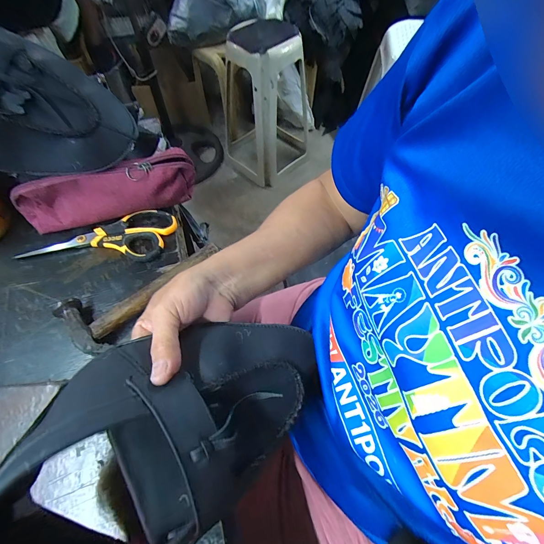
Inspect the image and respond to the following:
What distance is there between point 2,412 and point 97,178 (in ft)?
0.90

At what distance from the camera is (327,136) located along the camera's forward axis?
5.299 ft

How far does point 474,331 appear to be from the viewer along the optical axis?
0.16 meters

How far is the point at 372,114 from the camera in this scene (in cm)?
25.6

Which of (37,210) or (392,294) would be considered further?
(37,210)

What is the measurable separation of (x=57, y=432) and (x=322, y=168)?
1598mm

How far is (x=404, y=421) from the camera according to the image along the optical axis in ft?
0.64

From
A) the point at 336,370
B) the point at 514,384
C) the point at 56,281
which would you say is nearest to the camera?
the point at 514,384

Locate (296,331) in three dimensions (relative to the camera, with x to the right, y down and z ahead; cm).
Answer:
(2.5, 5.8, 29.5)

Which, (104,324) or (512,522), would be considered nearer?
(512,522)

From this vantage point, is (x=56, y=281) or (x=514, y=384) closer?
(x=514, y=384)

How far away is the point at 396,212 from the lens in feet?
0.69

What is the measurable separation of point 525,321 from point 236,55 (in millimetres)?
1208

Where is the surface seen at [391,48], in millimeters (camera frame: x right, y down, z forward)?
(392, -732, 978)

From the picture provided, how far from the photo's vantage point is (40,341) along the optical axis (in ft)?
1.12

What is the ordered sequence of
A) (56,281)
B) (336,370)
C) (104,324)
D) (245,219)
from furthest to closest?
(245,219) > (56,281) > (104,324) > (336,370)

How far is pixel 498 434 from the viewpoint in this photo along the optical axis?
0.15 m

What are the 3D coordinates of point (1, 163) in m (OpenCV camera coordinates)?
(-0.317, -0.127, 0.350)

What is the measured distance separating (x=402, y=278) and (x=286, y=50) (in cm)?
110.5

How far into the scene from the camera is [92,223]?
1.355ft

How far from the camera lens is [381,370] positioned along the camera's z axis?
218mm

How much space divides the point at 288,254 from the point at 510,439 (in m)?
0.23

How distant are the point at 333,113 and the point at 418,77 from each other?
1.60 m
